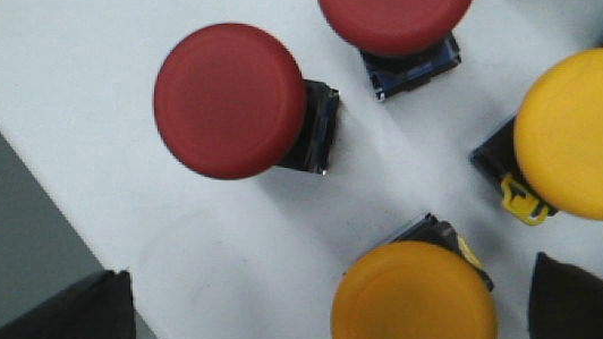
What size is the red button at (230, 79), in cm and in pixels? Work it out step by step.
True size ≈ 3.7 cm
Endpoints: (230, 24), (230, 178)
Size in pixels = 178 - 24 = 154 px
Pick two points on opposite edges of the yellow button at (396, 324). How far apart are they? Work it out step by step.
True size ≈ 3.7 cm
Endpoints: (332, 324), (495, 324)
Size in pixels = 495 - 332 = 163 px
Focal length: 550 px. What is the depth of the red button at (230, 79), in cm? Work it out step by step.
Depth = focal length · true size / size in pixels = 550 · 3.7 / 154 = 13.2 cm
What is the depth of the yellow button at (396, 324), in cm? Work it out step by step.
Depth = focal length · true size / size in pixels = 550 · 3.7 / 163 = 12.5 cm
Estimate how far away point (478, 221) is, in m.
0.197
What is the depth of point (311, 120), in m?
0.168
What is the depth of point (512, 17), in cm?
19.6
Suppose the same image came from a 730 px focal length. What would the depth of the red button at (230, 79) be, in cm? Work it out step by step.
Depth = focal length · true size / size in pixels = 730 · 3.7 / 154 = 17.5 cm
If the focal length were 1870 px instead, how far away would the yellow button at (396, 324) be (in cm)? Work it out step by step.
Depth = focal length · true size / size in pixels = 1870 · 3.7 / 163 = 42.4 cm
